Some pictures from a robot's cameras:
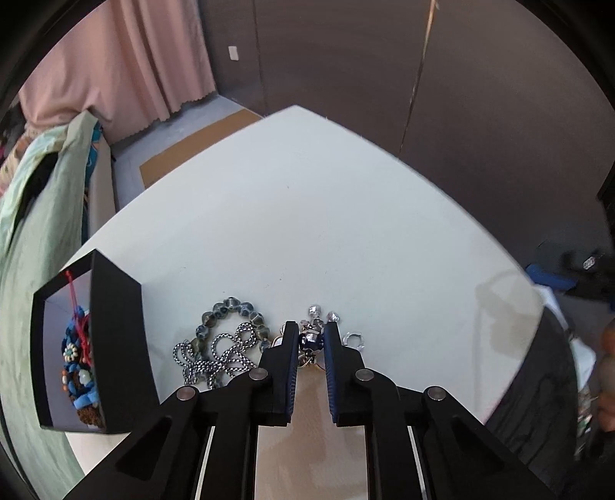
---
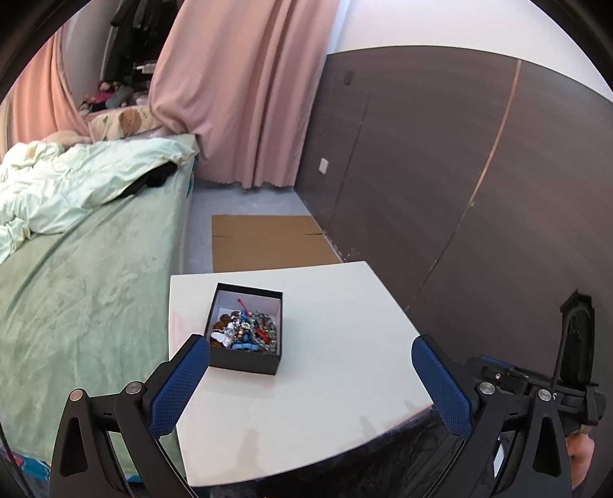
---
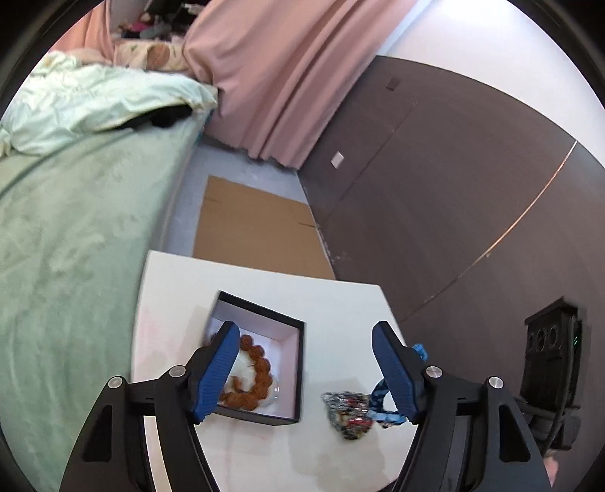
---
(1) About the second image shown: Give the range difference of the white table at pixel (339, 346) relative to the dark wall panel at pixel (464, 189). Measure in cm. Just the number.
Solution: -25.8
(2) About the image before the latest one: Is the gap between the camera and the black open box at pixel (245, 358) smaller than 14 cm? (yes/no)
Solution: No.
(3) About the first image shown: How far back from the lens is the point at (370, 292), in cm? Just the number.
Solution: 14.8
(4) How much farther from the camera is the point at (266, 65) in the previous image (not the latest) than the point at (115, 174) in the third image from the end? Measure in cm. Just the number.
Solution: 27.0
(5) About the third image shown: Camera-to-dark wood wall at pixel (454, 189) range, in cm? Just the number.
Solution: 66.4
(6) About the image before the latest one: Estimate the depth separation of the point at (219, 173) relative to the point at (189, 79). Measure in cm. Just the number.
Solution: 52.6
